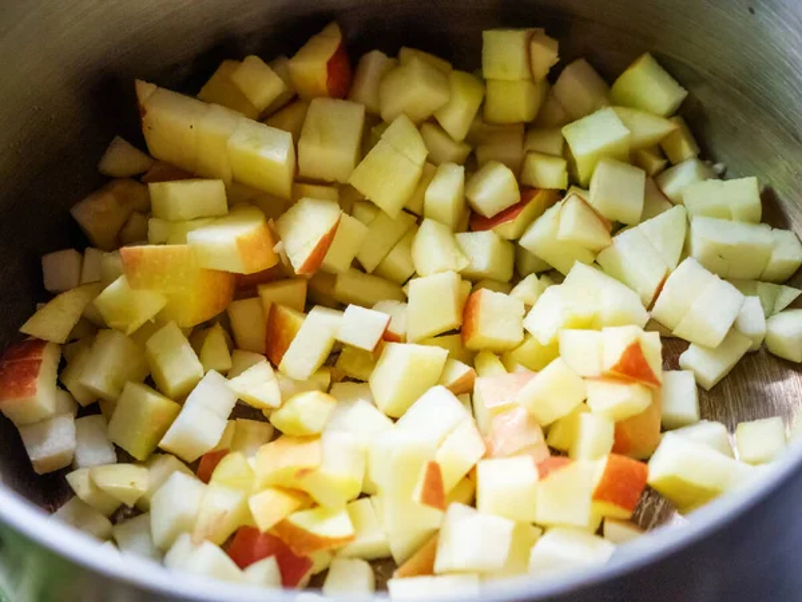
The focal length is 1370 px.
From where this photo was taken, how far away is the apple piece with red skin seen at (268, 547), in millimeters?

272 mm.

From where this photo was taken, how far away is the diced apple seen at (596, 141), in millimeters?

319 mm.

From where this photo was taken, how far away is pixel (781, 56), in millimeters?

308 mm.

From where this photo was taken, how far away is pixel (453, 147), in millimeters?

328 mm.

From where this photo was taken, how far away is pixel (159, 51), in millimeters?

323 mm.

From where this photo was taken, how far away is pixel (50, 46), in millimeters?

305 mm.

